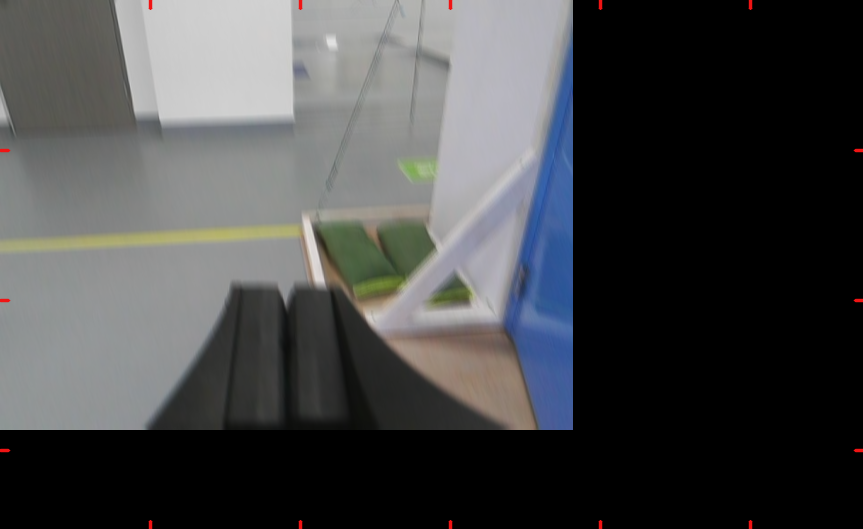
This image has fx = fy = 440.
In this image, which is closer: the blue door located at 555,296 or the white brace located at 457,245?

blue door

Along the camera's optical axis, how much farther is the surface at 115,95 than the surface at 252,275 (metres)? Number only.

1.63

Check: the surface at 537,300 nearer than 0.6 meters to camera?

Nope.

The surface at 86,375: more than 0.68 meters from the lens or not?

Yep.

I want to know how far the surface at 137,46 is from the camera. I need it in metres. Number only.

3.15

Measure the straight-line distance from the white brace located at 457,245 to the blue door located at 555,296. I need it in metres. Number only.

0.26

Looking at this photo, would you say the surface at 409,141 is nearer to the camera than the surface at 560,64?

Nope.

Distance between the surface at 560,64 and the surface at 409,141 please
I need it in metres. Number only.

1.96

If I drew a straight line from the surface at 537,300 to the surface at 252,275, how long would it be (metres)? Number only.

0.93

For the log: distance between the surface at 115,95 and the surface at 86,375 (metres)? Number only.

2.49

